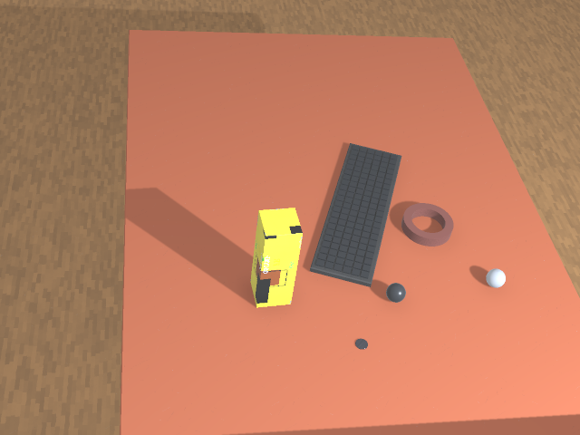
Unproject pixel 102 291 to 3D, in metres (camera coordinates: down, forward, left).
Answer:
(0.224, 2.448, 0.568)

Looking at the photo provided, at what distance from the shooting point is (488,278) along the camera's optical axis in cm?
168.5

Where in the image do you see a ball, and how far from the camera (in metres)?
(496,278), 1.676 metres

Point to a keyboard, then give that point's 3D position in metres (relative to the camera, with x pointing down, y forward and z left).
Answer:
(357,216), at (-0.003, 1.792, -0.150)

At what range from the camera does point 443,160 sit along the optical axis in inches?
78.23

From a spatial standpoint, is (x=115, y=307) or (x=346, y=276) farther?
(x=115, y=307)

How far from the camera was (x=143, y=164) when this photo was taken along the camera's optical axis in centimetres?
185.8

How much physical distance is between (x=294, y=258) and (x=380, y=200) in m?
0.39

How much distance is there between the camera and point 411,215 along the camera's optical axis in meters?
1.80

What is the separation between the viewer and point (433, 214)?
182.5 cm

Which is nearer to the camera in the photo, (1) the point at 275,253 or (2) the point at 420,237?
(1) the point at 275,253

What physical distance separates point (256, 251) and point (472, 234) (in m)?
0.54

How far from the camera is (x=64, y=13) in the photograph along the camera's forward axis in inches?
138.56

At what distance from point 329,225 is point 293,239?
296 mm

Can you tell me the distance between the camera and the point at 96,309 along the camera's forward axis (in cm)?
239.7

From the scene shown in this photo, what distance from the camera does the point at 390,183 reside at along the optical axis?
187.9 cm

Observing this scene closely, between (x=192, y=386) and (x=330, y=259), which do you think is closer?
(x=192, y=386)

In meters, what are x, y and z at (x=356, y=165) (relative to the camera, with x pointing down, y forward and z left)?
(-0.123, 1.912, -0.158)

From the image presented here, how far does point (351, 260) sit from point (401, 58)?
2.736ft
